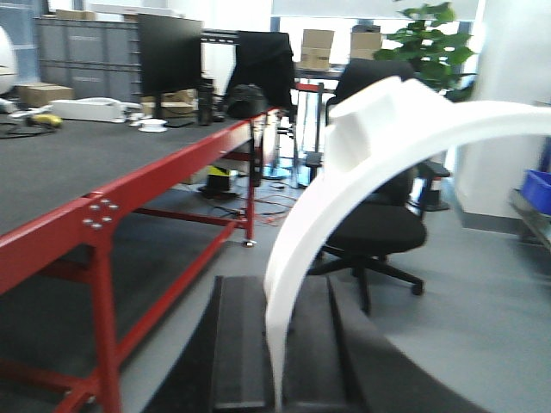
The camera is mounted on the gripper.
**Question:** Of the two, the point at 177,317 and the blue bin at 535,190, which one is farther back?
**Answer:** blue bin at 535,190

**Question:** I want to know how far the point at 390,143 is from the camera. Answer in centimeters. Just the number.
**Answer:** 9.0

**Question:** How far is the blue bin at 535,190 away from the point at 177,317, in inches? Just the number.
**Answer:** 82.1

